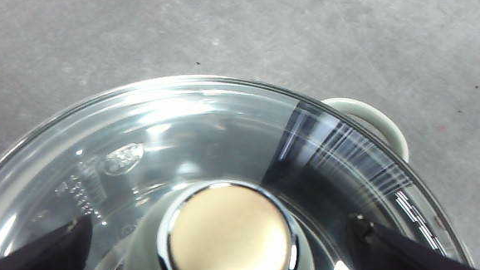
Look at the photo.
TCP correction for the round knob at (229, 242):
3 mm to the right / 2 mm down.
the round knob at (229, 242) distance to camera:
127 mm.
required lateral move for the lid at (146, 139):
Left.
